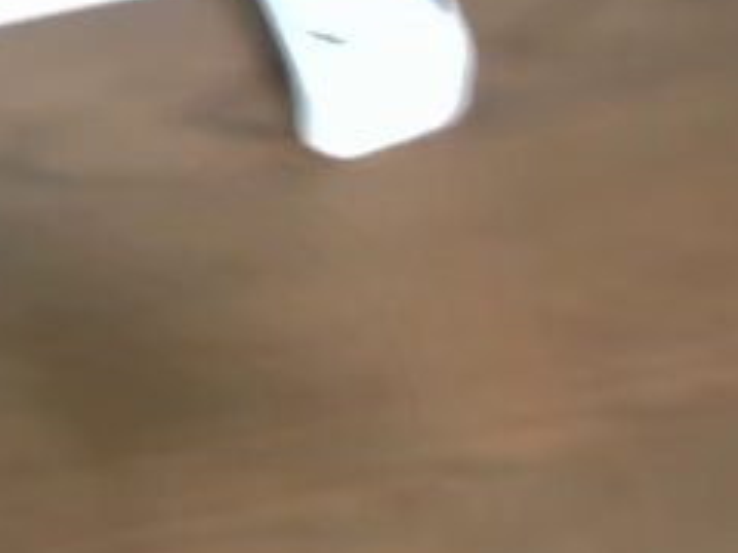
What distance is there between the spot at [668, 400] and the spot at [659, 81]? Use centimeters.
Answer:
Looks like 22.4 cm.
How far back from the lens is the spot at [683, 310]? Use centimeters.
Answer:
Approximately 55.4 cm.
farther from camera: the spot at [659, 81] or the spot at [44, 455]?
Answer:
Probably the spot at [659, 81].
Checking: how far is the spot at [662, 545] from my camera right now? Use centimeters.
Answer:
The camera is 48.1 cm from the spot at [662, 545].
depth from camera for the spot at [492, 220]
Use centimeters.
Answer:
The camera is 57.0 cm from the spot at [492, 220].
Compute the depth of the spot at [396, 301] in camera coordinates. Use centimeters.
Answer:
It's roughly 53.6 cm from the lens.
